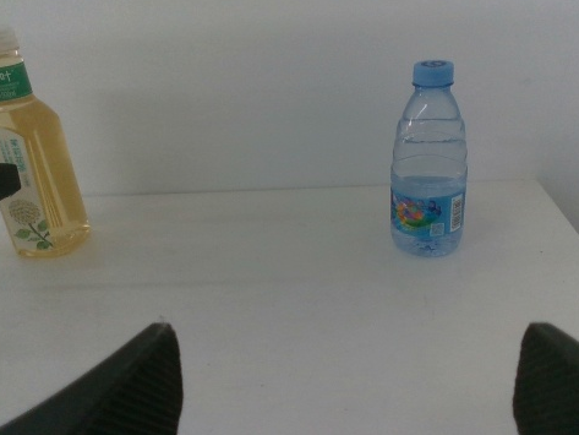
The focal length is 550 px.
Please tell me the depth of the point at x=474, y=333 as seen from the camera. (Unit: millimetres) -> 403
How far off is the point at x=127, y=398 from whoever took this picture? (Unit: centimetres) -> 9.2
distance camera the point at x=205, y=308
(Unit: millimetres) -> 452
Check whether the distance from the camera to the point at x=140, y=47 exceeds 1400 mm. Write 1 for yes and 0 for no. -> 0
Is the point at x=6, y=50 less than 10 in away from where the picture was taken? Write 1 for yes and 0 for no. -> 0
